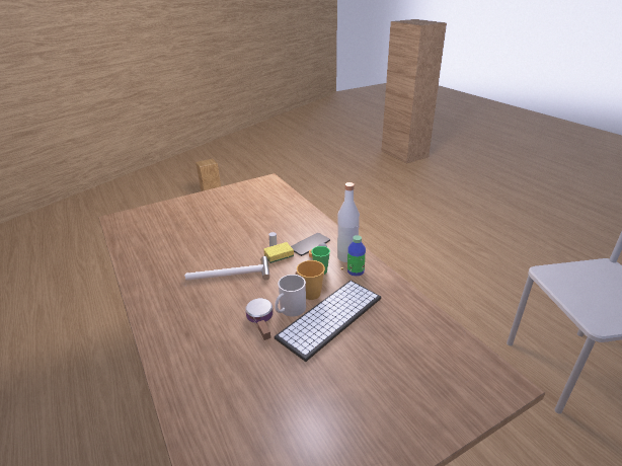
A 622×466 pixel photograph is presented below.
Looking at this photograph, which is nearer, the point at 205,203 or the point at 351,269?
the point at 351,269

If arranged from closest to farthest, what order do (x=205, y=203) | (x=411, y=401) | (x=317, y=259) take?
(x=411, y=401) → (x=317, y=259) → (x=205, y=203)

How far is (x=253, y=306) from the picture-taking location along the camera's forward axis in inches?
52.38

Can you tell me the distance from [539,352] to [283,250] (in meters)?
1.398

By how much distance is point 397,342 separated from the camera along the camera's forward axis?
4.058 feet

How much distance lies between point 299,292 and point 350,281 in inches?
9.33

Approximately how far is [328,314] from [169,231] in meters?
0.844

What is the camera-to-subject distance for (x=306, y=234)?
68.74 inches

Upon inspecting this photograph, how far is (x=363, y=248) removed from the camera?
4.793ft

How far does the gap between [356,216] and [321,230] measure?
31.2 centimetres

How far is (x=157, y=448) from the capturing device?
1.689m

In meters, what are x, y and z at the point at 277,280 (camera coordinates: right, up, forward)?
(-0.119, -0.166, 1.496)

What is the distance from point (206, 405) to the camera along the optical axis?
1072mm

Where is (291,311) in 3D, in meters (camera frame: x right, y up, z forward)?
(-0.062, -0.246, 1.328)

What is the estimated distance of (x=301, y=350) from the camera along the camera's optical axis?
119.9 cm

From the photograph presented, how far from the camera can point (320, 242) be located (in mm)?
1678

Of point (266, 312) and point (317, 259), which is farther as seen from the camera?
point (317, 259)
